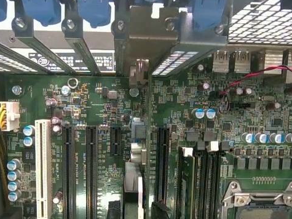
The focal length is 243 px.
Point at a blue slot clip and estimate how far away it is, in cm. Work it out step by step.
Position in the image: (95, 4)
Edges: (77, 5), (109, 5)
Span in the image = 109 - 77 = 32 px
Physical span: about 1.2 cm
Distance = focal length * physical span / span in the image = 243 * 1.2 / 32 = 9.1 cm
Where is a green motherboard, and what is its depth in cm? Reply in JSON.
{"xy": [107, 106], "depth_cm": 21.0}
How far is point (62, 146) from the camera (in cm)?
20.9
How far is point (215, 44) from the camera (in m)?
0.101
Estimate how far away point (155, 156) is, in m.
0.213
